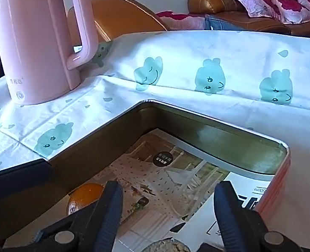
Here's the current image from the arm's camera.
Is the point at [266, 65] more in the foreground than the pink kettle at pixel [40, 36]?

yes

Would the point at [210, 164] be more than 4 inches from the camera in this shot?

yes

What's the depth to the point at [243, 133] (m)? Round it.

0.19

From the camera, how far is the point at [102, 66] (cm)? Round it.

44

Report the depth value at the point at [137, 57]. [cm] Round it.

40

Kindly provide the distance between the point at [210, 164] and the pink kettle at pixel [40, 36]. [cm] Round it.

31

